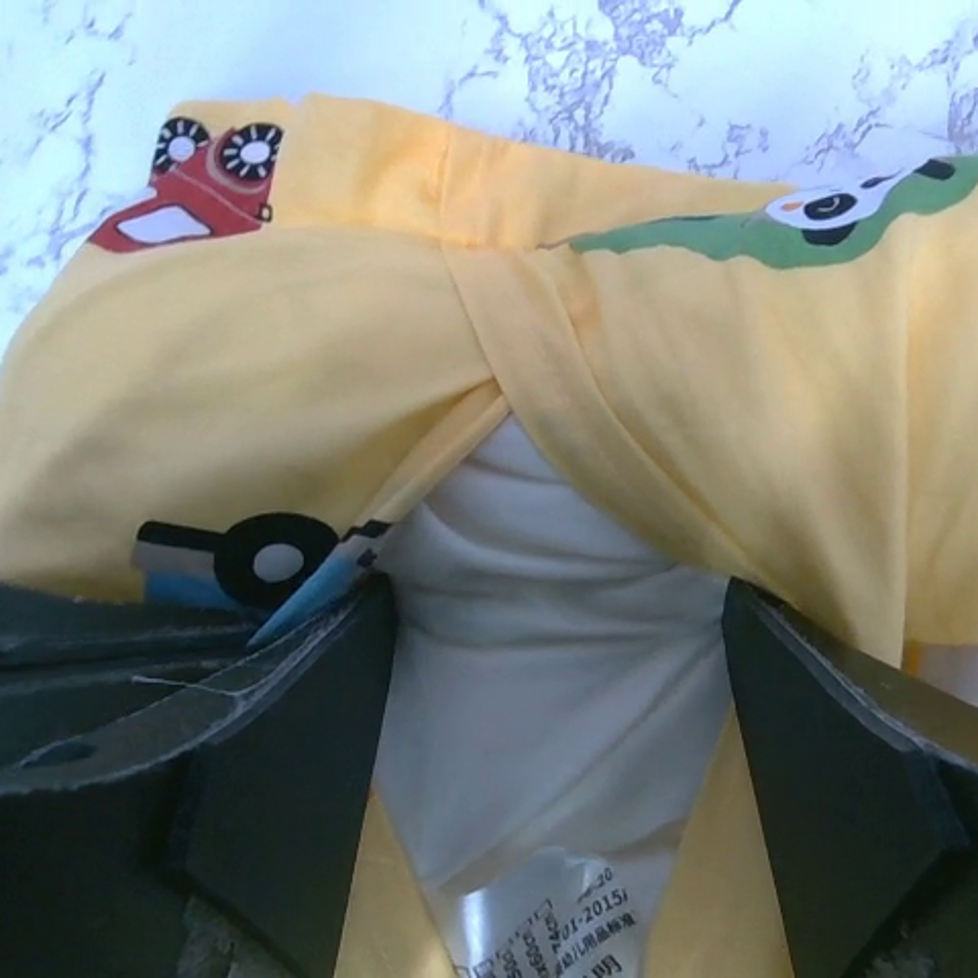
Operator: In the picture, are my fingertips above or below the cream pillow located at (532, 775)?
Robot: above
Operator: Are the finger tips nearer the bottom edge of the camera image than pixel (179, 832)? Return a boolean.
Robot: false
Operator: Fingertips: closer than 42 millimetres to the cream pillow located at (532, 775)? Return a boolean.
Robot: true
